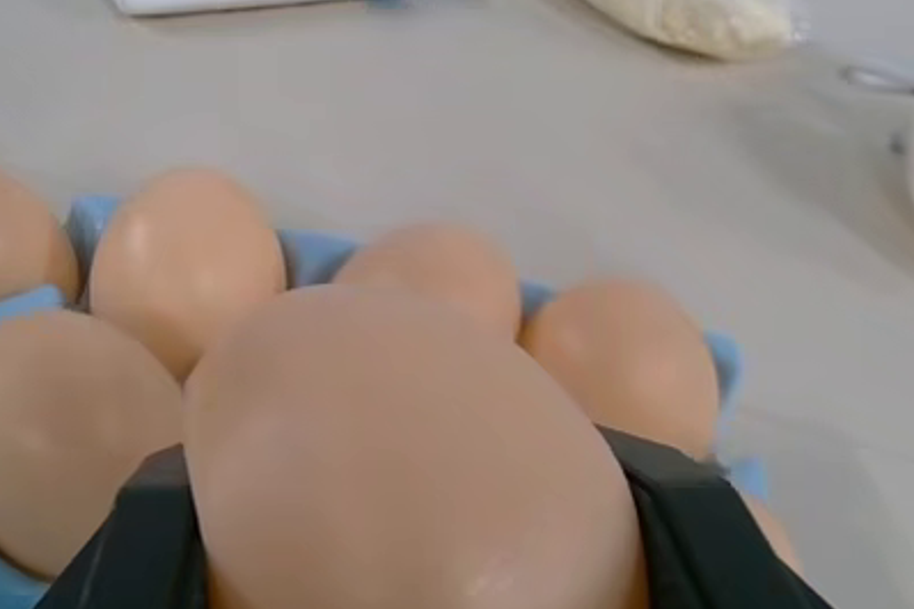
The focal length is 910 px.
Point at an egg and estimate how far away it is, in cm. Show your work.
Pixel: (418, 513)
Edge pixels: (210, 582), (636, 516)
Size in the image = √((636 - 210)² + (582 - 516)²) = 431 px
Physical size ≈ 3.6 cm
Depth = focal length × physical size / size in the image = 910 × 3.6 / 431 = 7.6 cm
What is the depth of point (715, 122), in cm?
34.0
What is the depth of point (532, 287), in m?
0.193
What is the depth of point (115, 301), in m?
0.184
